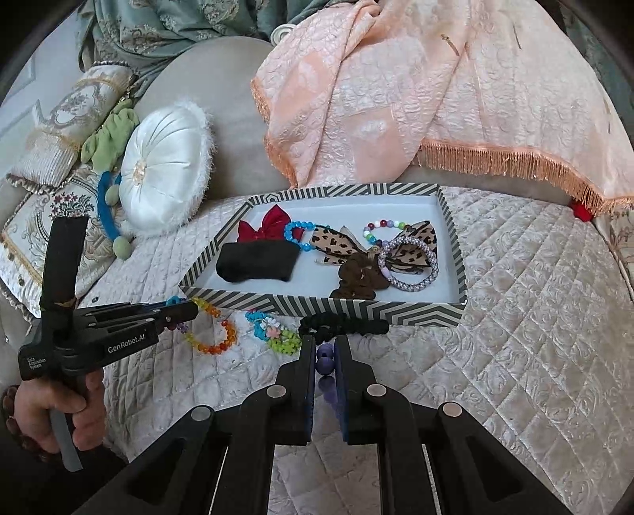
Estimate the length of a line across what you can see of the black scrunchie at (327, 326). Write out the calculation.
Physical span ~ 7.1 cm
Opposite edges: (298, 332), (373, 320)
Span in the image = sqrt((373 - 298)**2 + (332 - 320)**2) = 76 px
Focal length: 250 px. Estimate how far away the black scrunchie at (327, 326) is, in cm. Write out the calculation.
Distance = focal length * physical span / span in the image = 250 * 7.1 / 76 = 23.4 cm
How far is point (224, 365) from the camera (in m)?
0.227
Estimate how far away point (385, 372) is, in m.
0.190
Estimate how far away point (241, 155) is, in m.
0.537
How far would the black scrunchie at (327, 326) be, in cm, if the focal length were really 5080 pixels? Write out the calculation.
Distance = focal length * physical span / span in the image = 5080 * 7.1 / 76 = 474.6 cm
